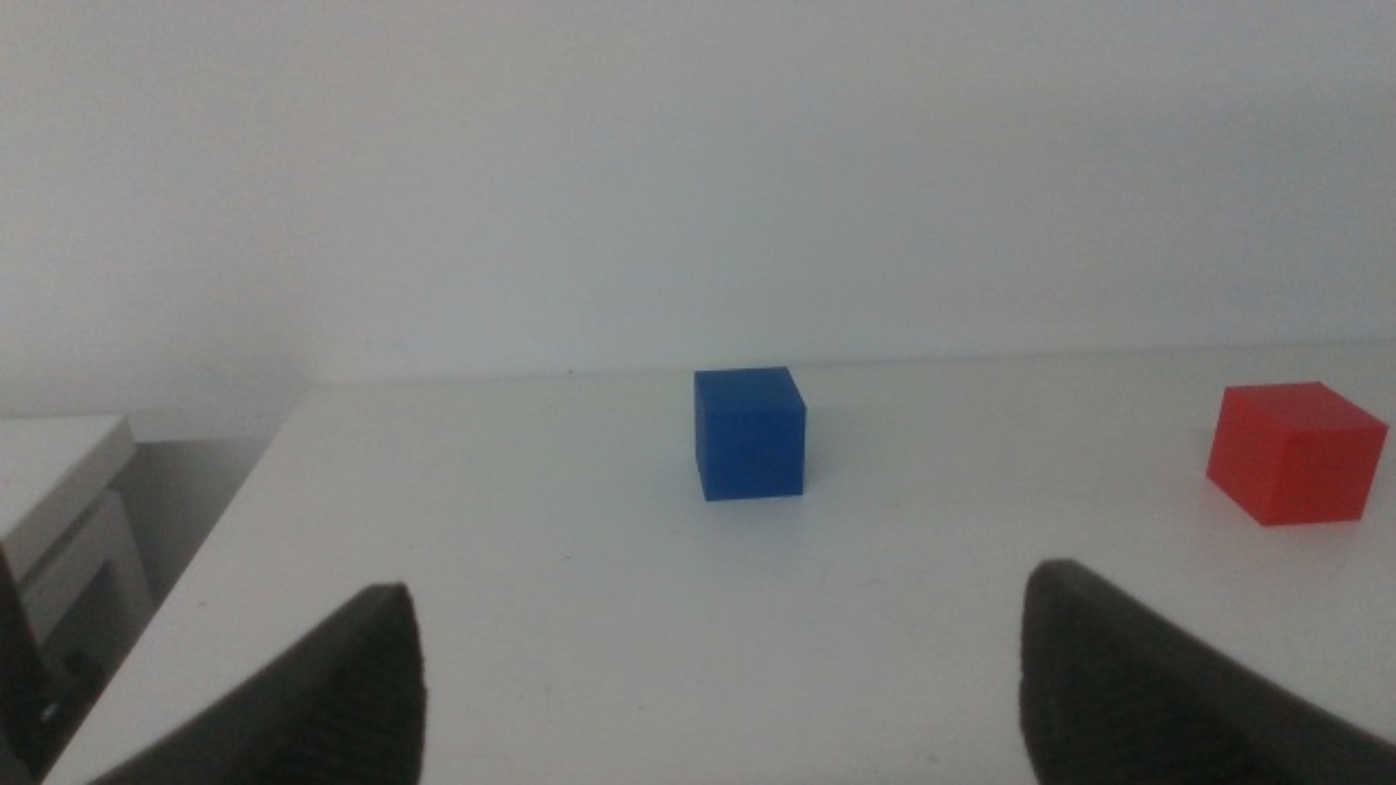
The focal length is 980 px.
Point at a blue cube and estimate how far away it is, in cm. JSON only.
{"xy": [749, 432], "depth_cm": 48.8}
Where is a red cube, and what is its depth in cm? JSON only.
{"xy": [1296, 454], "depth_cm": 45.3}
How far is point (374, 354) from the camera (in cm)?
64.9
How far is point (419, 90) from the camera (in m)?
0.58
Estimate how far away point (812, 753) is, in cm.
35.1
